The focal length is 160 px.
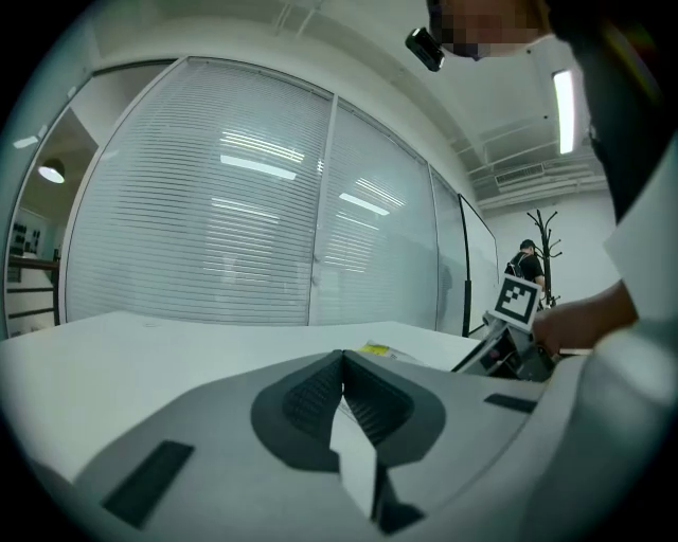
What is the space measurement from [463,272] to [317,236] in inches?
66.33

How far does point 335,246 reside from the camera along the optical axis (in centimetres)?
70.9

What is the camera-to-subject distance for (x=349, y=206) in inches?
29.96

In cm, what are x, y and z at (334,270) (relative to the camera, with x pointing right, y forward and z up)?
(-2.2, 69.8, 0.2)

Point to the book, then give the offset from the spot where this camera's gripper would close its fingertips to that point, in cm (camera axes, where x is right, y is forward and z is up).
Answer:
(387, 350), offset (9.0, 19.0, -11.0)

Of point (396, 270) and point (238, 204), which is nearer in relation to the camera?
point (238, 204)

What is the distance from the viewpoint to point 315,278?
25.45 inches

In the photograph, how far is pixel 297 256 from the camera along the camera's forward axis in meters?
0.620

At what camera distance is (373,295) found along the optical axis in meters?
0.807

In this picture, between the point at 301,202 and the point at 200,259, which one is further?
the point at 301,202

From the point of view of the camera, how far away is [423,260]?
1.071 m

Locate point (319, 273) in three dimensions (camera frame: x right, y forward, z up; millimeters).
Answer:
(-83, 658, -11)

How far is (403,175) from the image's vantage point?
40.84 inches

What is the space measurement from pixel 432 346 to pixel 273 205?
2.494ft

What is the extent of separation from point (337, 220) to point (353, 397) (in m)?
0.713

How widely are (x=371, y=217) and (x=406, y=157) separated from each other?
0.794 m

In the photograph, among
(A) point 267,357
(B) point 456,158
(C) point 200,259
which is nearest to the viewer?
(A) point 267,357

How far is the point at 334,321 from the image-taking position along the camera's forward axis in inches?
26.86
